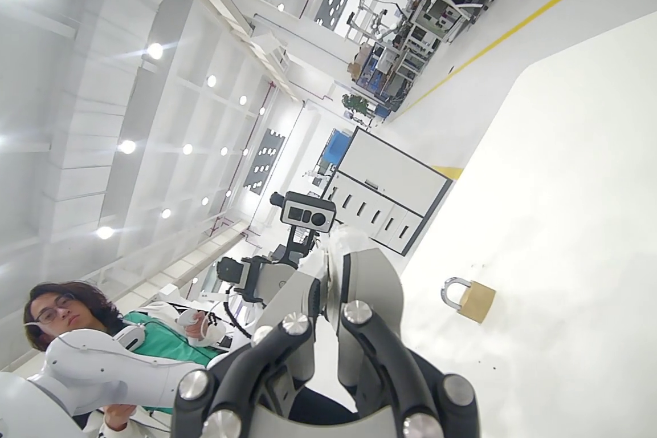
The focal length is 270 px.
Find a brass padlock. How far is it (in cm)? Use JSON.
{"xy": [476, 300], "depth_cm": 33.1}
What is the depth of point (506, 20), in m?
2.54
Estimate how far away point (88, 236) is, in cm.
395.0
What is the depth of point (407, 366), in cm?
7.1
